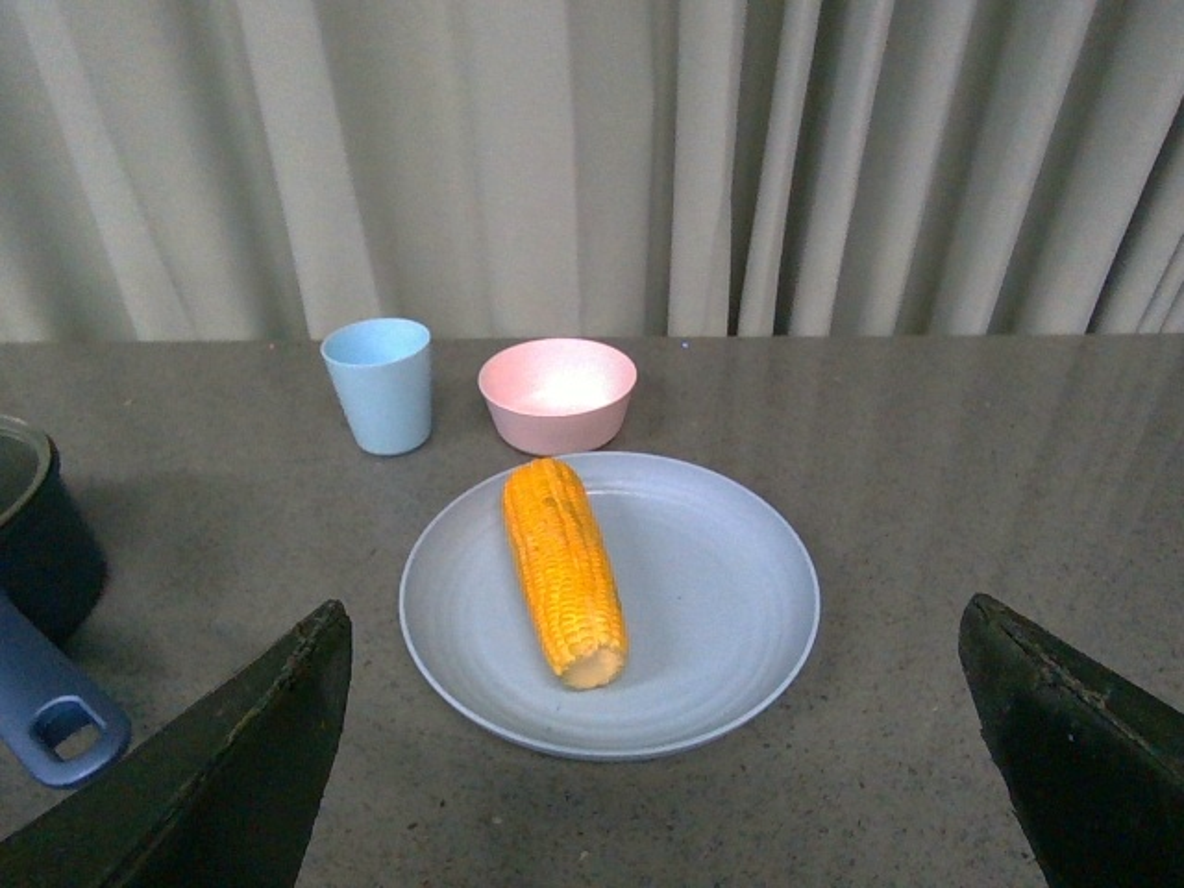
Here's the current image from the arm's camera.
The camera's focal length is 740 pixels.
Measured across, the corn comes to 0.045 metres.
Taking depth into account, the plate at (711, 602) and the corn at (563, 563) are 0.092 metres apart.
